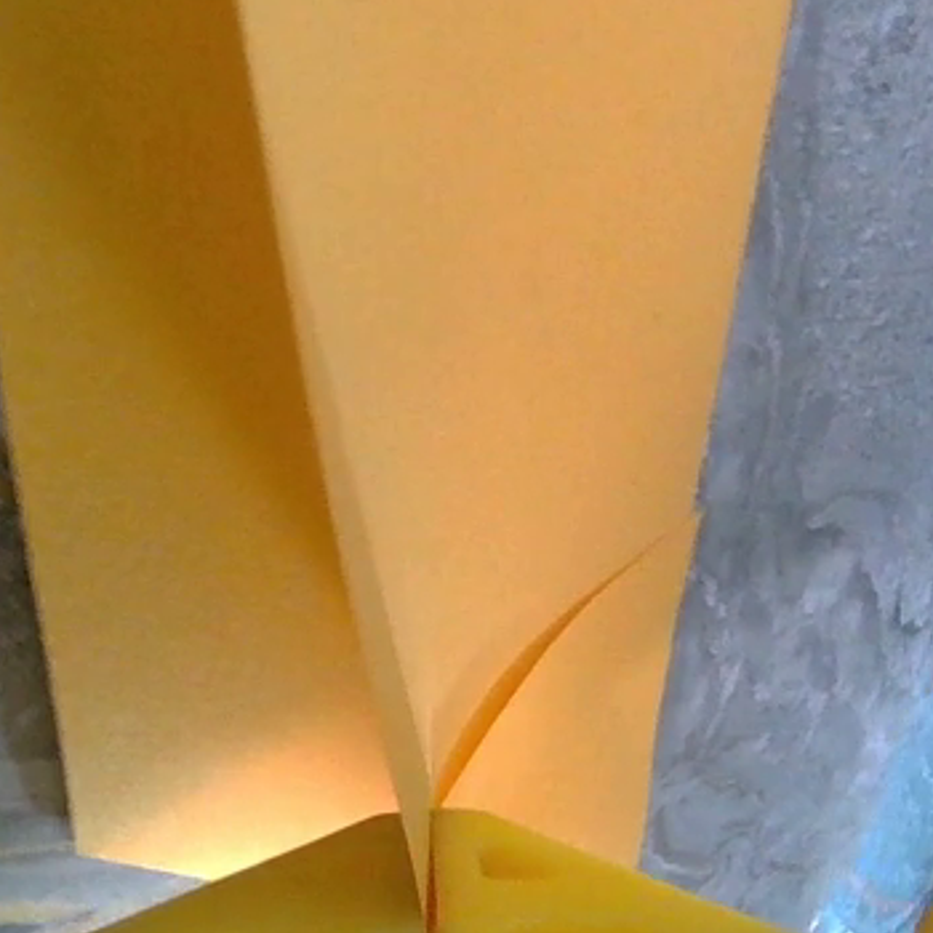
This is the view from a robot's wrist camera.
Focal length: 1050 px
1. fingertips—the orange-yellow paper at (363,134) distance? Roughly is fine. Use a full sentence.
Measured from the fingertips, the orange-yellow paper at (363,134) is 0.06 metres away.
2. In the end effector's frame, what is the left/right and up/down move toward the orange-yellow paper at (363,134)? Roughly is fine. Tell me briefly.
You'd move 0.01 metres left and 0.06 metres up.
